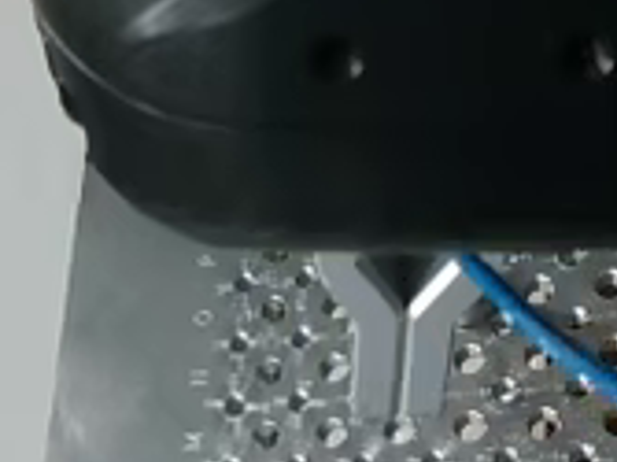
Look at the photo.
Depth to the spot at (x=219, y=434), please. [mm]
The spot at (x=219, y=434) sits about 331mm away.
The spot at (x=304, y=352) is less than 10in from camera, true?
No
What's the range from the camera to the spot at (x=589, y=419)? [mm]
300mm from the camera.
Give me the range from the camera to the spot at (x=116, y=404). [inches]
Its depth is about 13.6in.
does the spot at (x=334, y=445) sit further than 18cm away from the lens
Yes
